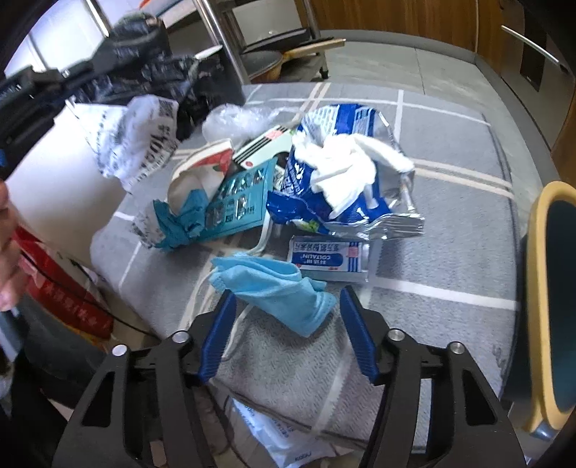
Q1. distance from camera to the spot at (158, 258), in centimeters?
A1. About 20.4 cm.

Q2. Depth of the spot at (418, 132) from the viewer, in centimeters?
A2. It's roughly 20.0 cm from the lens.

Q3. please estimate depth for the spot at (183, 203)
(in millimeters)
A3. It's roughly 184 mm from the lens.

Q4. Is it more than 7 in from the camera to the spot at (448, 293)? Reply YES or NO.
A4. NO

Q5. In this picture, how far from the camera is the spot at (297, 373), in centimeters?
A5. Somewhere near 12.6 cm.

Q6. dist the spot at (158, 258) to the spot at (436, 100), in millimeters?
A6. The distance is about 412 mm.

